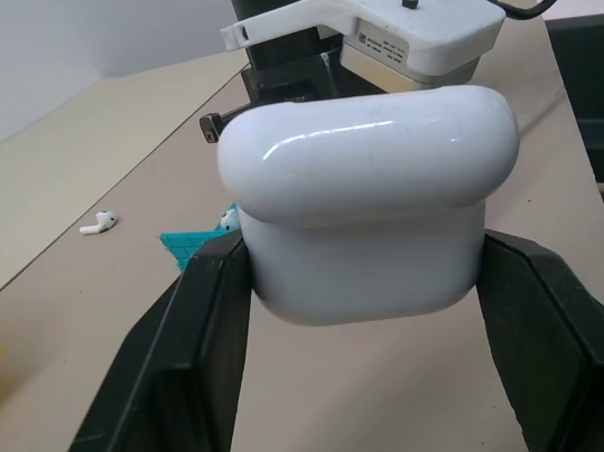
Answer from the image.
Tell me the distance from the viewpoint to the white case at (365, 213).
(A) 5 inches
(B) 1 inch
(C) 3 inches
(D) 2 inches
C
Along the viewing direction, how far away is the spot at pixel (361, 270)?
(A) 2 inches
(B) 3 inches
B
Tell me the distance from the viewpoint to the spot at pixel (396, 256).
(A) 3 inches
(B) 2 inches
A
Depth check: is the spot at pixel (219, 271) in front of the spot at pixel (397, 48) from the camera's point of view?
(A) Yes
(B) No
A
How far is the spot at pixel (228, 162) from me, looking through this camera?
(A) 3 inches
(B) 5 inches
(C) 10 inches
A
